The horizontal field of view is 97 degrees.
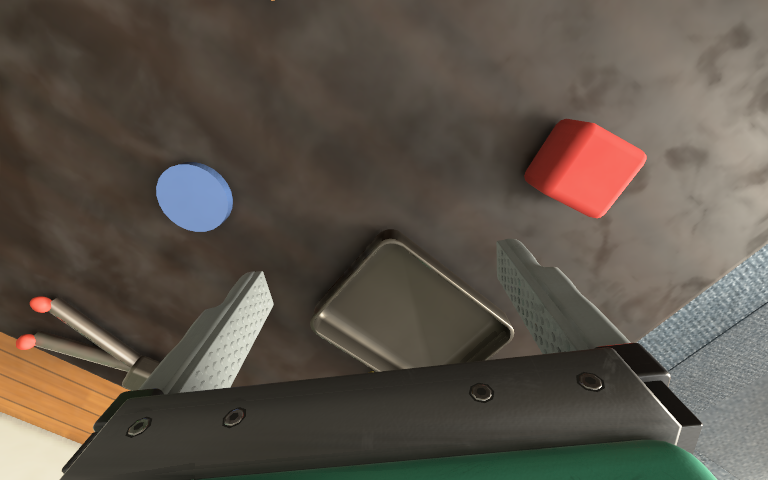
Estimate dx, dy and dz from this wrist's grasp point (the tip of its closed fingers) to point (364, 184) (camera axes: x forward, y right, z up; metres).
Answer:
(0.071, -0.012, 0.055)

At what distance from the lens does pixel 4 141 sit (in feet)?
0.738

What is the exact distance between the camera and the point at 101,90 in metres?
0.212

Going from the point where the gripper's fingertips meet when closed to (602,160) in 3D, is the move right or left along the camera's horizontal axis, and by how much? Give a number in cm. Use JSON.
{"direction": "right", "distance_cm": 12.4}

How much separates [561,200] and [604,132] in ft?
0.136

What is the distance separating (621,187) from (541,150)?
0.164 feet

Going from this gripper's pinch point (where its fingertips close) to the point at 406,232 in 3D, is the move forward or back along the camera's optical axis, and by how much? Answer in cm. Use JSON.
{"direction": "forward", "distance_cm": 8.5}

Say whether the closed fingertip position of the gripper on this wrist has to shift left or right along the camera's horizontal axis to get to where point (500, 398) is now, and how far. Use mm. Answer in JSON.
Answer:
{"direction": "right", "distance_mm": 24}

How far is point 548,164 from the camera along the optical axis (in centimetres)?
20.3

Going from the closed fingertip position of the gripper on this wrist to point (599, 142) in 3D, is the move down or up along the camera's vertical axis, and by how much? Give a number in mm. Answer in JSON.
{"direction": "up", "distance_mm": 70}

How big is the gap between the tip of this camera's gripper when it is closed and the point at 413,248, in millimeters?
74

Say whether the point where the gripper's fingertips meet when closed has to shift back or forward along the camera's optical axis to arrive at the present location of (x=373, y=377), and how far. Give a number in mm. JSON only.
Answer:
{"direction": "back", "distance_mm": 90}

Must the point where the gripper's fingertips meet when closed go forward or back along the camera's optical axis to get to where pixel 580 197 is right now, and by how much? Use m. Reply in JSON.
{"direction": "forward", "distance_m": 0.035}

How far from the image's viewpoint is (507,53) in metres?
0.202

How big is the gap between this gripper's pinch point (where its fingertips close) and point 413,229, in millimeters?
91

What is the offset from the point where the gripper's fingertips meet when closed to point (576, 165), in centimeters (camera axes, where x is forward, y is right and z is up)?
(2.7, 11.0, 5.8)

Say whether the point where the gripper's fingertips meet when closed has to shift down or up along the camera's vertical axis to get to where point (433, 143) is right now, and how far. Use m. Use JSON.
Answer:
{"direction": "up", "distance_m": 0.080}

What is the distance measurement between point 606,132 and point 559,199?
0.138 ft

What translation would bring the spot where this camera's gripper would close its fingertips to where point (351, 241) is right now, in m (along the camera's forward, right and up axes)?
(0.089, -0.022, 0.015)

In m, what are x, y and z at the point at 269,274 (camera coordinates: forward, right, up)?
(0.265, -0.089, -0.027)
